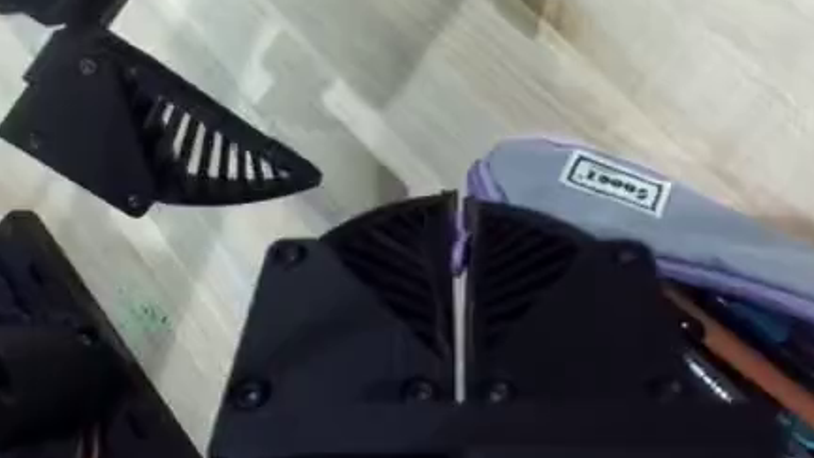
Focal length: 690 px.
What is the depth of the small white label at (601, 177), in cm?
25.4
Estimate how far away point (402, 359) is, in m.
0.117
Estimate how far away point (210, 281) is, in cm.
37.7
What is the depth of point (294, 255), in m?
0.143
